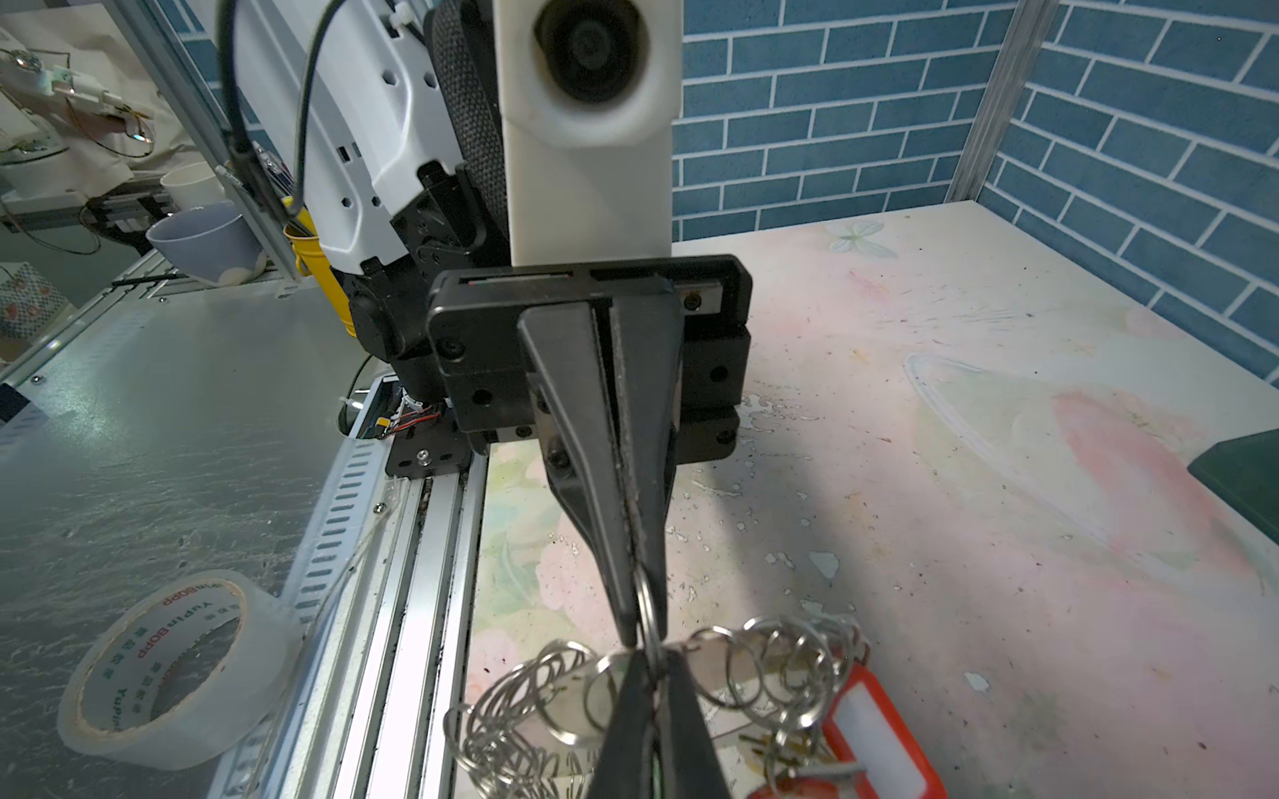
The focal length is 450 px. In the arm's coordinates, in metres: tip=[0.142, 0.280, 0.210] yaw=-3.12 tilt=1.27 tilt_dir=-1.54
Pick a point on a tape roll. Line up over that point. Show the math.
Tape roll: pixel (188, 744)
Going straight down, the gripper lands at: (645, 675)
Gap right in the picture ≈ -0.259 m
Gap up in the picture ≈ 0.030 m (as if seen from straight overhead; perspective puts the point's pixel below the landing spot)
Picture right, in the arm's axes = (cos(yaw), sin(yaw)) = (cos(-3.12), sin(-3.12)) = (-1.000, -0.022)
Picture up, in the arm's axes = (-sin(yaw), cos(yaw)) = (0.022, -1.000)
Move = gap right · picture right + gap up · picture up = -0.259 · (-1.000, -0.022) + 0.030 · (0.022, -1.000) = (0.260, -0.024) m
Target = tip + move = (0.142, 0.280) + (0.260, -0.024) = (0.402, 0.256) m
Length of the move = √(0.260² + (-0.024)²) = 0.261 m
Lined up to begin with (within 0.02 m)? 0.261 ≥ 0.02, so no
